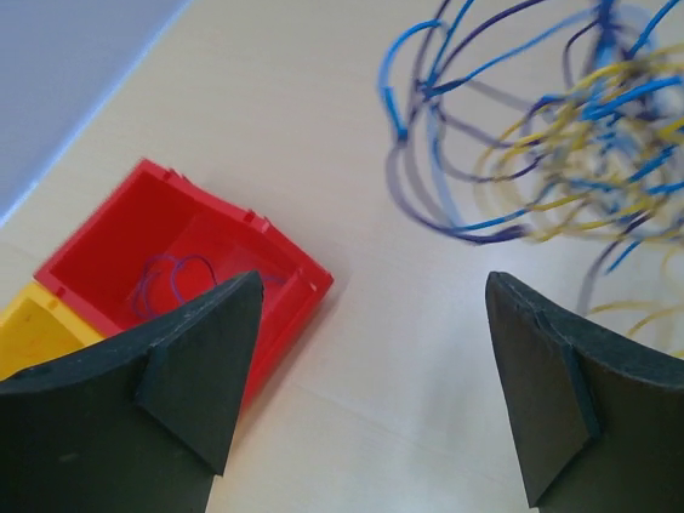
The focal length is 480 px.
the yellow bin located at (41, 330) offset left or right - 25.9 centimeters to the left
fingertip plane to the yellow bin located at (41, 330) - 8.3 centimeters
